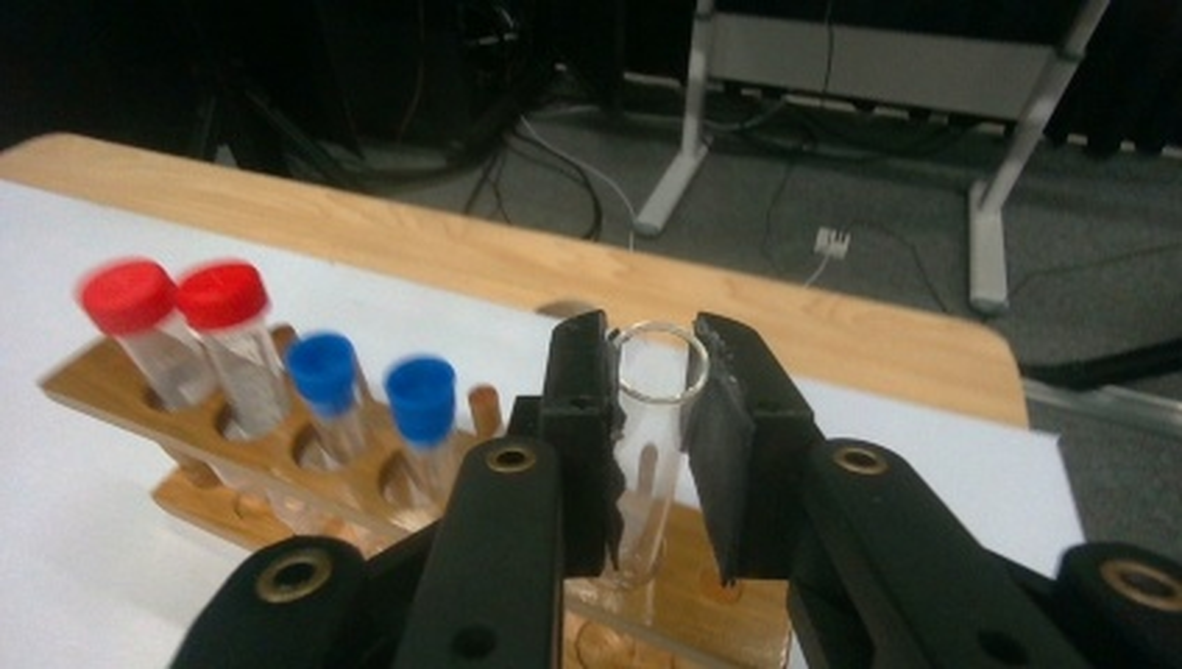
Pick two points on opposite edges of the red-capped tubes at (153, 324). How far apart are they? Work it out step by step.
Actual size ≈ 4.8 cm
Edges: (103, 265), (211, 393)
Apparent size = √((211 − 103)² + (393 − 265)²) = 167 px
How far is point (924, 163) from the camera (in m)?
1.69
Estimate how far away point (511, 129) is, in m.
1.86
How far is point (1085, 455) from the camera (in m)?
1.02
